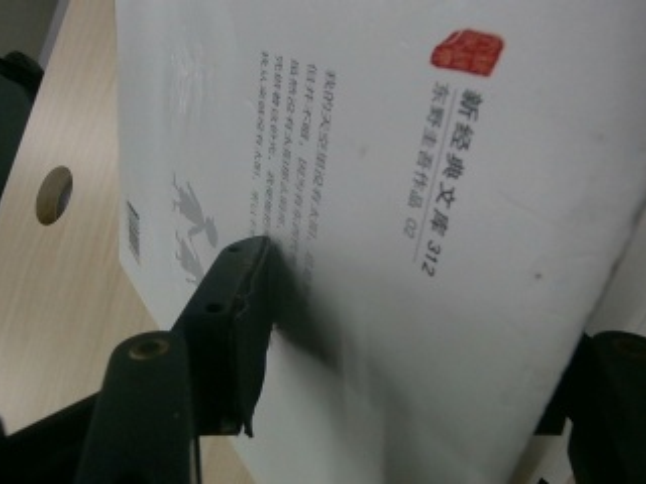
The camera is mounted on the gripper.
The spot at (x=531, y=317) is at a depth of 6.4 cm.
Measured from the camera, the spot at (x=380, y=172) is 8.1 cm away.
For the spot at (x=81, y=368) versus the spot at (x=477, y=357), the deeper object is the spot at (x=81, y=368).
